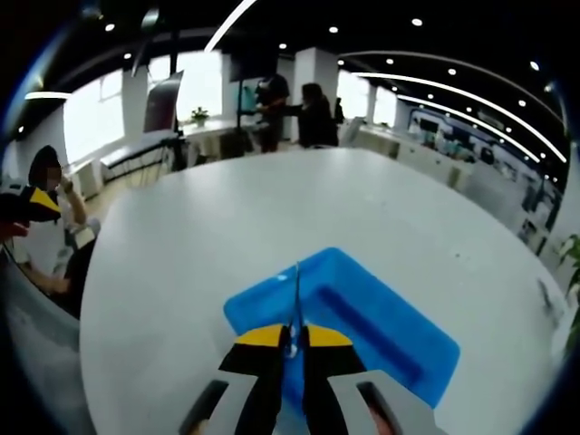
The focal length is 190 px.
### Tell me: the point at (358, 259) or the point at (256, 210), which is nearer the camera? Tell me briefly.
It's the point at (358, 259).

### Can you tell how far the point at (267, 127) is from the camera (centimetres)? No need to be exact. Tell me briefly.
196 centimetres.

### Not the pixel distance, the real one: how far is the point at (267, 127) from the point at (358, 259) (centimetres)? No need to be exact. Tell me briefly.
Approximately 213 centimetres.

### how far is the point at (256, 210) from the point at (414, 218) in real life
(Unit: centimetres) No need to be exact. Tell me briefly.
roughly 34 centimetres

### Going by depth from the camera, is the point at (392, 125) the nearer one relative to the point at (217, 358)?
no

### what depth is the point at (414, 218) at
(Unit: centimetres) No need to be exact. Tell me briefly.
Approximately 37 centimetres.

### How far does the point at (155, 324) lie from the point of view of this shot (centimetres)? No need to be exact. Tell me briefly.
Roughly 15 centimetres.

